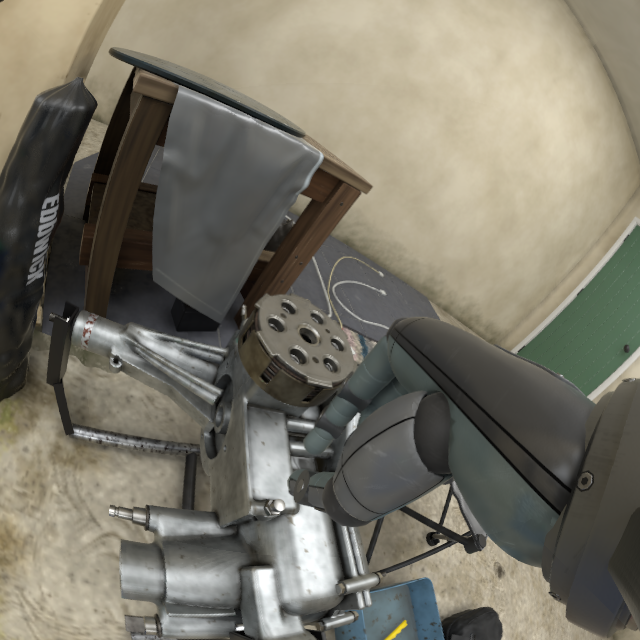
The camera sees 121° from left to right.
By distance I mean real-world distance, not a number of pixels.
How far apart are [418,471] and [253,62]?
1.782 meters

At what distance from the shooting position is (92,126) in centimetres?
108.4

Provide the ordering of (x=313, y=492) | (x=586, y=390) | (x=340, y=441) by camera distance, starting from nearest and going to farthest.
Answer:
1. (x=313, y=492)
2. (x=340, y=441)
3. (x=586, y=390)

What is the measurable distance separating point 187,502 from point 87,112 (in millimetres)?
572

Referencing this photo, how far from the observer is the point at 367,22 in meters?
1.024

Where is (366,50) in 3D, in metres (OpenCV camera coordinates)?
(0.246, -1.429, 1.139)

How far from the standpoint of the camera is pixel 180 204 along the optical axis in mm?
397

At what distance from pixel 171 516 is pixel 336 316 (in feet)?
3.255

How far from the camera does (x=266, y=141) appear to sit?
0.391m

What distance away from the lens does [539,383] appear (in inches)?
2.40

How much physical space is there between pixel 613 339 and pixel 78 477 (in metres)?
3.056

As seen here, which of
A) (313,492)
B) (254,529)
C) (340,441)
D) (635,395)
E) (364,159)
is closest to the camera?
(635,395)

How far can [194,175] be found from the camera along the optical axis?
368 mm

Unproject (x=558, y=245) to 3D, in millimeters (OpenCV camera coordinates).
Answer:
(2120, -662, 2045)

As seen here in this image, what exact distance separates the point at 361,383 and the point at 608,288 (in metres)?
2.971

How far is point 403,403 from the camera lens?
3.50 inches

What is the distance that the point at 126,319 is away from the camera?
1.902ft

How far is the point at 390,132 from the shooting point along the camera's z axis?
146.6 centimetres

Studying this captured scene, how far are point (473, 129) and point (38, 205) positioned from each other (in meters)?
2.055

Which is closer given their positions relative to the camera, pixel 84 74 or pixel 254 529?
pixel 254 529

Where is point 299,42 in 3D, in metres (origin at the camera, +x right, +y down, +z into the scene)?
(-0.106, -1.431, 1.091)

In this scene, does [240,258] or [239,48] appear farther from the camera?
[239,48]

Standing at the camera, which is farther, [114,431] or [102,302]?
[102,302]
